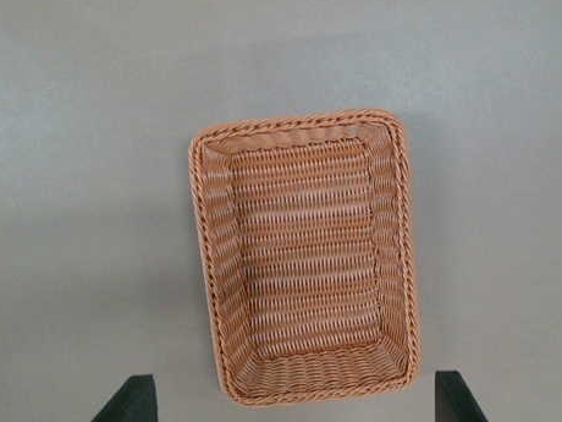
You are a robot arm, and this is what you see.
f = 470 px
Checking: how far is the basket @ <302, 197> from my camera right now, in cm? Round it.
60 cm
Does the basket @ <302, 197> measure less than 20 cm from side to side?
no
